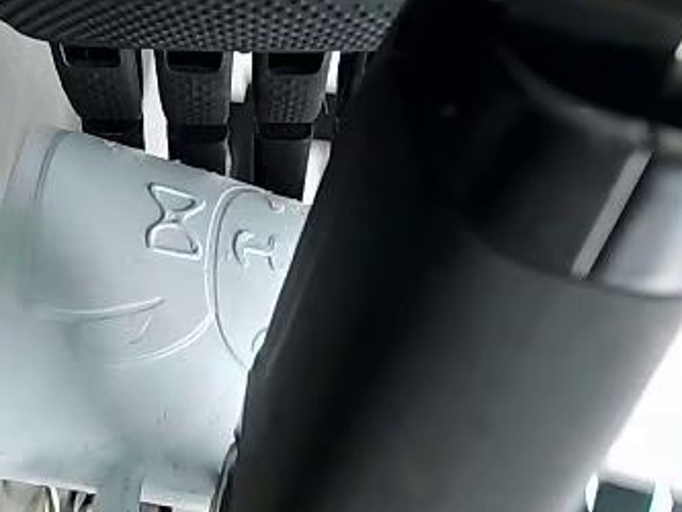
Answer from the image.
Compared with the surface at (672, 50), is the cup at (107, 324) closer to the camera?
no
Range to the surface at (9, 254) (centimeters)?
10.1 centimeters
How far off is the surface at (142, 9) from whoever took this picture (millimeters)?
78 millimeters
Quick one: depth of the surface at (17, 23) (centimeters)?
8.4 centimeters
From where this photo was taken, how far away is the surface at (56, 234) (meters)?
0.104 meters
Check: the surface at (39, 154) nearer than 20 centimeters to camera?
yes
